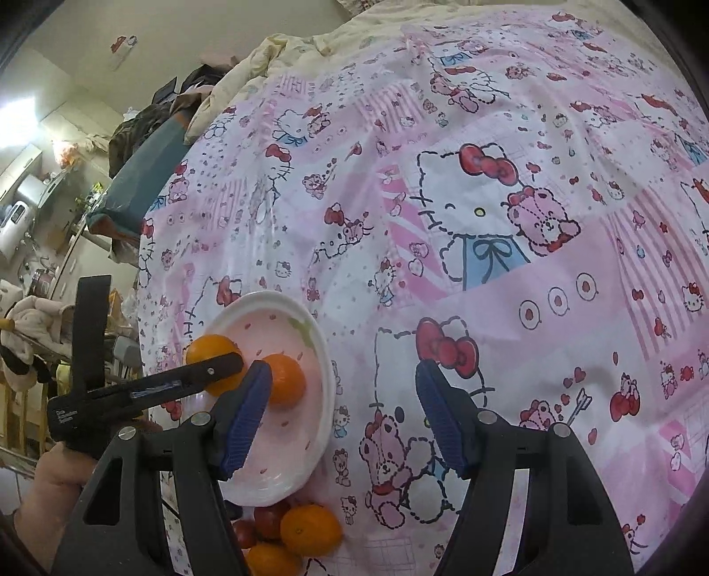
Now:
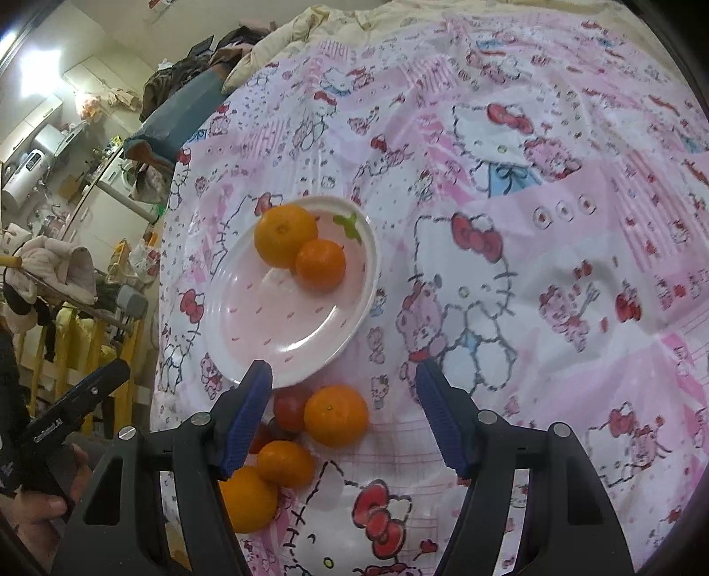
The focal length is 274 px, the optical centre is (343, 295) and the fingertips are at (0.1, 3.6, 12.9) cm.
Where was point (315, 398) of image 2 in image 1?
[291, 513]
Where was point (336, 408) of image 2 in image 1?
[308, 527]
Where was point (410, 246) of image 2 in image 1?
[370, 363]
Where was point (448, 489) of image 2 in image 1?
out of view
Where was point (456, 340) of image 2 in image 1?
[422, 470]
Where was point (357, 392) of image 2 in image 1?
[329, 509]
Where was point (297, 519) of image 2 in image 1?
out of view
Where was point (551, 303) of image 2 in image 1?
[534, 418]
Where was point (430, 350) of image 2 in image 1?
[394, 483]
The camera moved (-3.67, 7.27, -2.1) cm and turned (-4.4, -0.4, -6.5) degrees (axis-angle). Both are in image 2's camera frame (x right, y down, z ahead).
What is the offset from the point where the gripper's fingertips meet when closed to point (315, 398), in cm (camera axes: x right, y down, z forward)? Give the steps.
Same point in image 1: (291, 513)
Lens distortion: too large to triangulate
Depth ≈ 17.6 cm
Right of the camera ≈ -1.9 cm
Down from the camera ≈ 7.0 cm
Offset = (right, down, depth) − fingertips = (-1.9, 7.0, 17.6) − (0.1, 3.6, 12.9) = (-2.0, 3.4, 4.7) cm
Between the fingers? no
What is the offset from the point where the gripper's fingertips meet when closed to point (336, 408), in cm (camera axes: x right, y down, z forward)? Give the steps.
Same point in image 1: (308, 527)
Lens distortion: too large to triangulate
Depth ≈ 16.5 cm
Right of the camera ≈ -0.5 cm
Down from the camera ≈ 7.3 cm
Offset = (right, down, depth) − fingertips = (-0.5, 7.3, 16.5) − (0.1, 3.6, 12.9) = (-0.6, 3.7, 3.6) cm
Between the fingers? no
